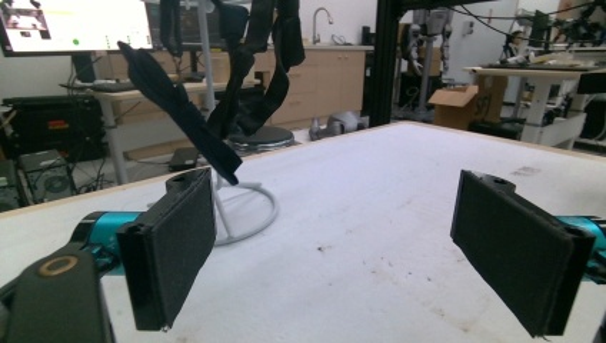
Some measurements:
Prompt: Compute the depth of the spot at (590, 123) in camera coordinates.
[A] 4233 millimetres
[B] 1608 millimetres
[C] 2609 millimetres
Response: C

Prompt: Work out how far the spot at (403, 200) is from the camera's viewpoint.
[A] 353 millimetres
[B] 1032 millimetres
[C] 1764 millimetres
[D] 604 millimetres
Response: A

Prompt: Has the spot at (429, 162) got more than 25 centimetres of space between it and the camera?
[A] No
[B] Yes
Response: B

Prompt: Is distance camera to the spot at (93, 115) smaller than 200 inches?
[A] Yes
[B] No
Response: A

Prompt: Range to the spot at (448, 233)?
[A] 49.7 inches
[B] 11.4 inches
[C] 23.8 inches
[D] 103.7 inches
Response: B

